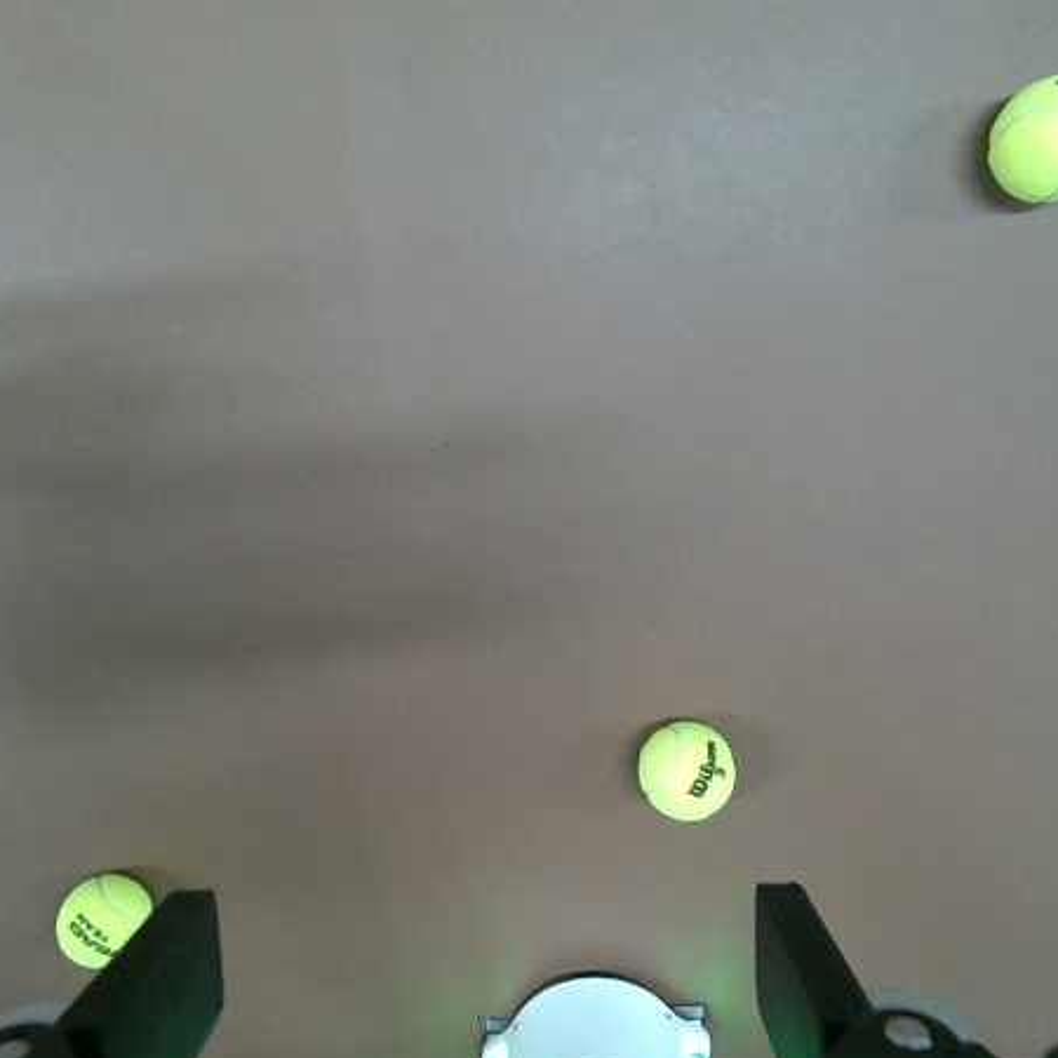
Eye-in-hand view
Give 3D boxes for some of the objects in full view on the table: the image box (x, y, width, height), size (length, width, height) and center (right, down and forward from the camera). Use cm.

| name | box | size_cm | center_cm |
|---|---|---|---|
| yellow tennis ball | [637, 722, 99, 99] | [6.4, 6.3, 5.5] | [11.3, 16.8, 65.0] |

